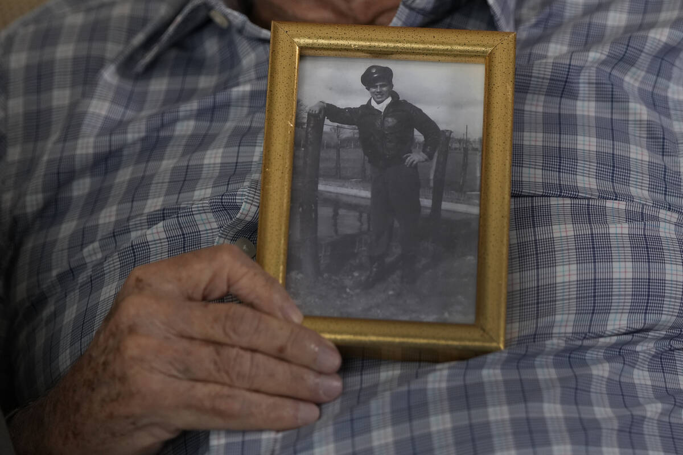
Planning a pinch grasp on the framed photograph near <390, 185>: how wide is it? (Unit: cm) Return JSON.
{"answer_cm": 14.0}

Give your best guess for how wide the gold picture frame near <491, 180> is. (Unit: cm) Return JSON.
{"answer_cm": 14.4}

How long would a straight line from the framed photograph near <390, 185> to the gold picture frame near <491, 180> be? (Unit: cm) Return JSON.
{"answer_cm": 5.7}

